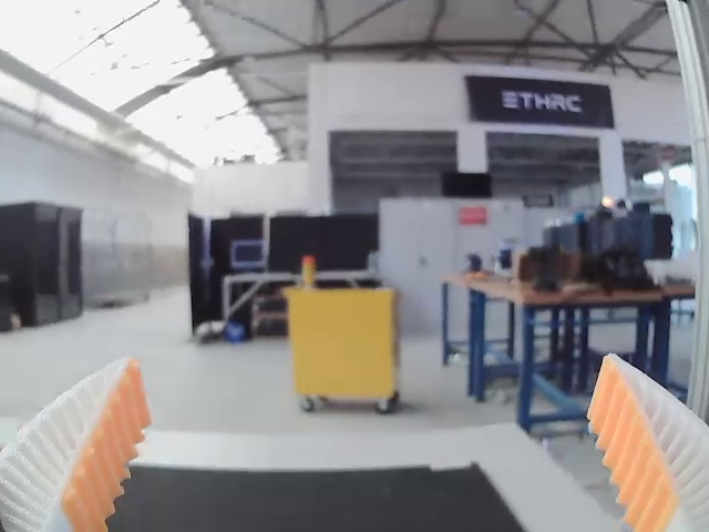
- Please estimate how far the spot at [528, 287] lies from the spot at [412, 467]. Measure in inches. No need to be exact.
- 86 inches
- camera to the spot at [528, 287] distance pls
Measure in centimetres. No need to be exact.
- 297 centimetres
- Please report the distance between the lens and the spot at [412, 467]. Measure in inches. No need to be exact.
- 37 inches
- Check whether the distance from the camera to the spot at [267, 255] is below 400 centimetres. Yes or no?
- No
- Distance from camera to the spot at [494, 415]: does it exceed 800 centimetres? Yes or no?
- No
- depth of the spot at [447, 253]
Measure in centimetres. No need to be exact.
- 627 centimetres
